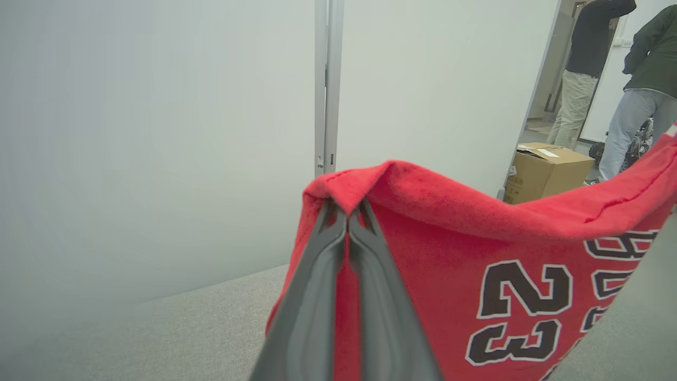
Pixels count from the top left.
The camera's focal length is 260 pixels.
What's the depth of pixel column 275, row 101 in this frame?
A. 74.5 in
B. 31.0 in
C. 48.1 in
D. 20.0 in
D
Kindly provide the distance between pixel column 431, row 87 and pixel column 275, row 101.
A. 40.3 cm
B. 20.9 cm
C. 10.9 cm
A
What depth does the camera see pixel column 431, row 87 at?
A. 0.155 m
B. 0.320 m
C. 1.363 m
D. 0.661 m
D
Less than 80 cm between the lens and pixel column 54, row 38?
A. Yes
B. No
A
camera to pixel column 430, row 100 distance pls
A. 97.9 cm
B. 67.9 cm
B
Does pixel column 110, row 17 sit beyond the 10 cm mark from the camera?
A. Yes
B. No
A
